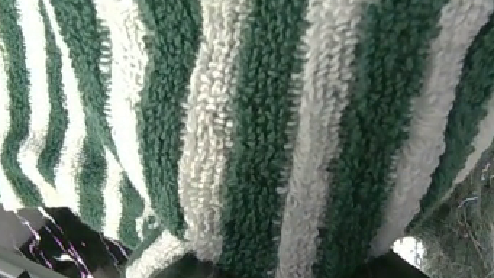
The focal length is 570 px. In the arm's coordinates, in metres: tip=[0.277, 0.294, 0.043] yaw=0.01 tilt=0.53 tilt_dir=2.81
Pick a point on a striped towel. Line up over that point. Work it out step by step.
Striped towel: at (241, 22)
Spot straight below the gripper: (349, 142)
Gap right in the picture ≈ 0.009 m (as if seen from straight overhead; perspective puts the point's pixel left of the landing spot)
Gap up in the picture ≈ 0.073 m
Picture right, in the arm's axes = (cos(yaw), sin(yaw)) = (cos(0.01), sin(0.01)) = (1.000, 0.010)
Picture up, in the arm's axes = (-sin(yaw), cos(yaw)) = (-0.010, 1.000)
Move = gap right × picture right + gap up × picture up = 0.009 × (1.000, 0.010) + 0.073 × (-0.010, 1.000) = (0.008, 0.073) m
Target = tip + move = (0.277, 0.294) + (0.008, 0.073) = (0.285, 0.367) m
Length of the move = √(0.008² + 0.073²) = 0.073 m
Already lined up (within 0.02 m)? 0.073 ≥ 0.02, so no
